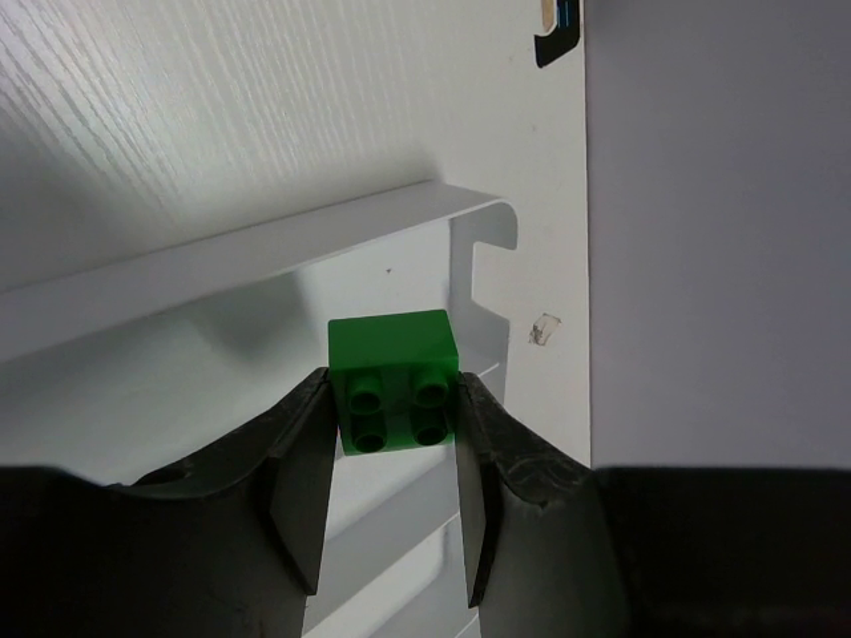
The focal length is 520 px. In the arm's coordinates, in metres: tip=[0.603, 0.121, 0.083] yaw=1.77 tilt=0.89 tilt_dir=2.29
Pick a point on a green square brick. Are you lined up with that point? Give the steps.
Green square brick: at (394, 359)
Spot straight below the gripper: (283, 319)
Error right in the image ≈ -0.010 m, ignoring height (the point only appears right of the landing spot because of the viewpoint)
Error up in the image ≈ 0.015 m, ignoring height (the point only appears below the landing spot because of the viewpoint)
Image right, in the arm's axes = (cos(yaw), sin(yaw)) = (cos(1.77), sin(1.77)) = (-0.198, 0.980)
Image up, in the arm's axes = (-sin(yaw), cos(yaw)) = (-0.980, -0.198)
Move = error right · image right + error up · image up = -0.010 · (-0.198, 0.980) + 0.015 · (-0.980, -0.198) = (-0.013, -0.013) m
Goal = tip + move = (0.603, 0.121) + (-0.013, -0.013) = (0.590, 0.108) m
Length of the move = √((-0.013)² + (-0.013)²) = 0.018 m
Lined up (within 0.02 m)? 0.018 < 0.02, so yes
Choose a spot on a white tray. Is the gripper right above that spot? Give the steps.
White tray: at (333, 226)
Spot straight below the gripper: (283, 319)
Error right in the image ≈ 0.010 m
Error up in the image ≈ 0.035 m
Image right, in the arm's axes = (cos(yaw), sin(yaw)) = (cos(1.77), sin(1.77)) = (-0.198, 0.980)
Image up, in the arm's axes = (-sin(yaw), cos(yaw)) = (-0.980, -0.198)
Move = error right · image right + error up · image up = 0.010 · (-0.198, 0.980) + 0.035 · (-0.980, -0.198) = (-0.036, 0.003) m
Goal = tip + move = (0.603, 0.121) + (-0.036, 0.003) = (0.567, 0.124) m
Length of the move = √((-0.036)² + 0.003²) = 0.036 m
Lined up (within 0.02 m)? 0.036 ≥ 0.02, so no
